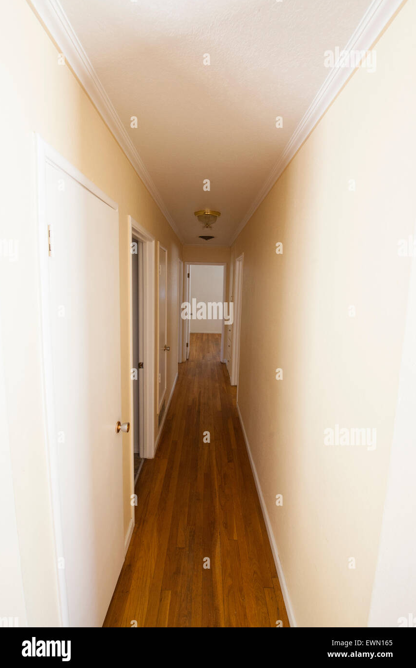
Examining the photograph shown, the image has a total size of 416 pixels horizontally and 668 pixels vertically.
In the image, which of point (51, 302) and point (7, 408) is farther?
point (51, 302)

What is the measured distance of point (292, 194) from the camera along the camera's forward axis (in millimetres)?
1843

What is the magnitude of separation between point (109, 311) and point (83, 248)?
1.37 ft

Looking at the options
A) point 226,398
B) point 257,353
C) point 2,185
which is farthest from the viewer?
point 226,398

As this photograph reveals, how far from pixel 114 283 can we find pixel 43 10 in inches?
39.0

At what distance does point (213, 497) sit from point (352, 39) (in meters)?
2.79

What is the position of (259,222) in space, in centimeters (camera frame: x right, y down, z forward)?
(48, -104, 300)

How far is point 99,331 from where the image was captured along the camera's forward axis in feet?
4.68

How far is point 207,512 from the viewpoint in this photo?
7.96ft

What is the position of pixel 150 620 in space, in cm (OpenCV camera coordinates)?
(-29, 144, 161)

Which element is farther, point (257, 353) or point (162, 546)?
point (257, 353)

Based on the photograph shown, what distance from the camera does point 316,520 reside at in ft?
4.35

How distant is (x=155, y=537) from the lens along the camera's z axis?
2.17 metres

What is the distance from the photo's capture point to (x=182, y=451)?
332 cm

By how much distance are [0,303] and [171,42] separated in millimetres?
991

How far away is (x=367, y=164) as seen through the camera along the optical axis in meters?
0.96

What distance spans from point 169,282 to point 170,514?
9.24 ft

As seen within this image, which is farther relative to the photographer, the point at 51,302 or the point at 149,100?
the point at 149,100

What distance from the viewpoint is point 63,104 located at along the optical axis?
3.39 ft

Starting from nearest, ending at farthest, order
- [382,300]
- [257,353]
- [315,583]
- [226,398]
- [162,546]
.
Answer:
1. [382,300]
2. [315,583]
3. [162,546]
4. [257,353]
5. [226,398]

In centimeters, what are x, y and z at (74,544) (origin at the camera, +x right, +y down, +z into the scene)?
(-50, 78, 119)

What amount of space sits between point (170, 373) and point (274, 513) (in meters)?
2.85

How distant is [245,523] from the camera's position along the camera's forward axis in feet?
7.67
